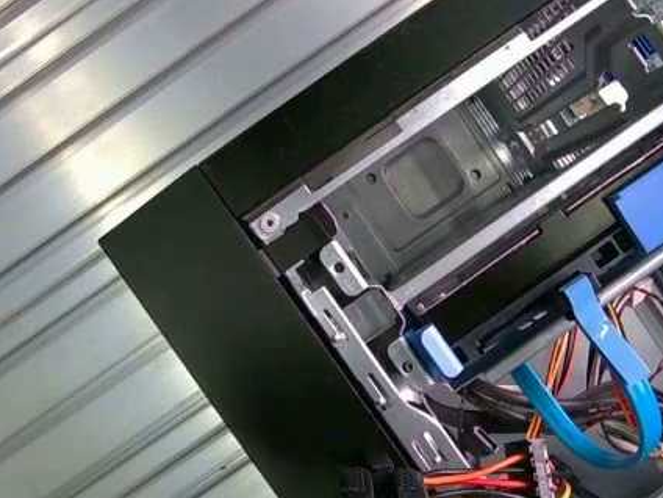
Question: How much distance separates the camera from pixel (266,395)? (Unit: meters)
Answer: Close to 0.171 m.

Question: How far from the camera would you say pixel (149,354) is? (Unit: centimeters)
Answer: Maybe 34.9 cm.

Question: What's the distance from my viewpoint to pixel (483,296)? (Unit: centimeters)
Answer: Close to 18.9 cm.

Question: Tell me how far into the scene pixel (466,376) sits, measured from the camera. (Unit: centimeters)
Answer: Looks like 19.5 cm.

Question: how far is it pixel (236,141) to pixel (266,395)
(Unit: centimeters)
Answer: Somewhere around 7.0 cm.

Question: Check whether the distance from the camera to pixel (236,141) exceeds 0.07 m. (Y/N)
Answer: Y

